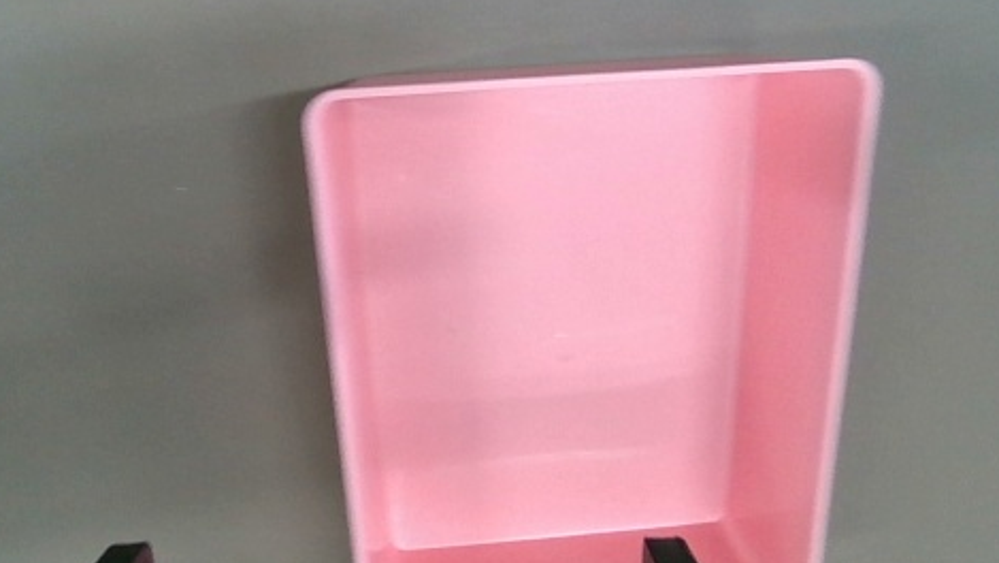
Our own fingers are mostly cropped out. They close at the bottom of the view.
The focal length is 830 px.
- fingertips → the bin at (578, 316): 0.330 m
